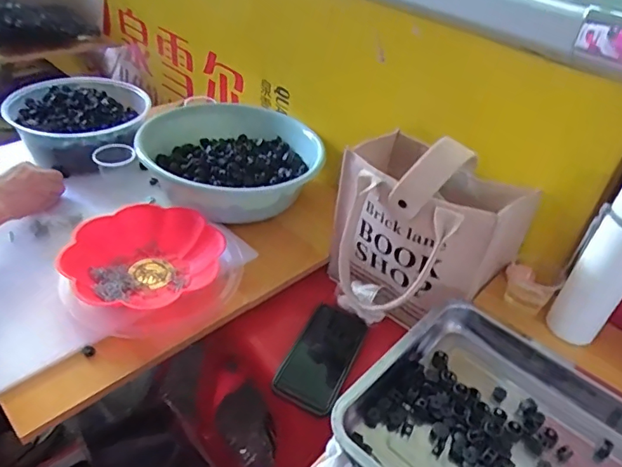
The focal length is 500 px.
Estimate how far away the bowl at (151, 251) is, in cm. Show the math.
Endpoints: (59, 254), (219, 268)
True size ≈ 22.1 cm
Apparent size = √((219 − 59)² + (268 − 254)²) = 161 px
Depth = focal length × true size / apparent size = 500 × 22.1 / 161 = 68.6 cm
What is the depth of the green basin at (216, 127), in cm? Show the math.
Endpoints: (134, 147), (324, 160)
True size ≈ 32.6 cm
Apparent size = √((324 − 134)² + (160 − 147)²) = 190 px
Depth = focal length × true size / apparent size = 500 × 32.6 / 190 = 85.8 cm
